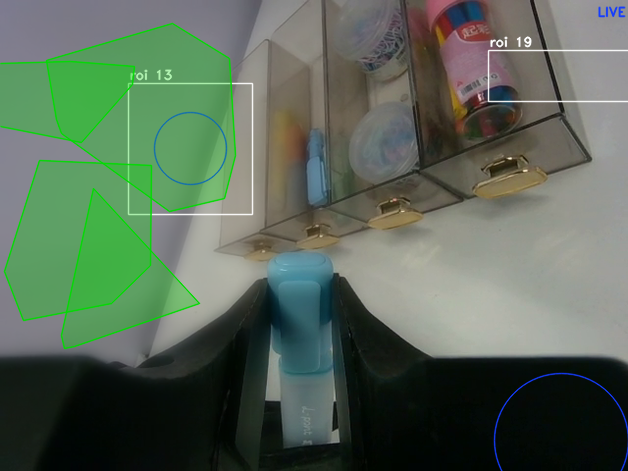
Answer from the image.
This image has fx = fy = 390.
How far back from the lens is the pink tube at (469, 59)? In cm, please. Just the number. 24.7
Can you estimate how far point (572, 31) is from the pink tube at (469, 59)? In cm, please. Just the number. 7.0
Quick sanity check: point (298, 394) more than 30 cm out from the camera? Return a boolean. false
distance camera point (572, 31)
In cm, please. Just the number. 24.8
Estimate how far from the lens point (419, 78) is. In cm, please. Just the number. 26.1
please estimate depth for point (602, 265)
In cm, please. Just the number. 21.1
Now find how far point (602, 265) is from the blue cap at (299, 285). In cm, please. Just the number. 18.2
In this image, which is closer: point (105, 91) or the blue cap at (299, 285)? blue cap at (299, 285)
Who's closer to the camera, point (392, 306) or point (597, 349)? point (597, 349)
